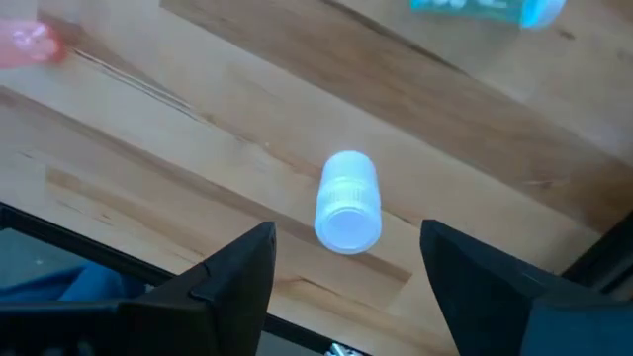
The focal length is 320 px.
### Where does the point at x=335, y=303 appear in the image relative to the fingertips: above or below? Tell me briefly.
The point at x=335, y=303 appears below the fingertips in the image.

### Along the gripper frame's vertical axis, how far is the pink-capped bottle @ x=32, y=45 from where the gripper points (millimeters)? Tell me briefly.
The gripper should go 63mm up.

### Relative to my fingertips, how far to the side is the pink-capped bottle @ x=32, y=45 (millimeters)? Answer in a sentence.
Measured sideways from the fingers, the position of the pink-capped bottle @ x=32, y=45 is 181mm left.

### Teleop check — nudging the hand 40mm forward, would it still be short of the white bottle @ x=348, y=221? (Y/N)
N

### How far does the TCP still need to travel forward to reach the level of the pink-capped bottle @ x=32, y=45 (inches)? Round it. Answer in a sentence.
The remaining forward travel before the fingers are even with the pink-capped bottle @ x=32, y=45 is 4in.

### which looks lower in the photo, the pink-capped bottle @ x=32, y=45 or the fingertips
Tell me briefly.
In the photo, the fingertips appear lower than the pink-capped bottle @ x=32, y=45.

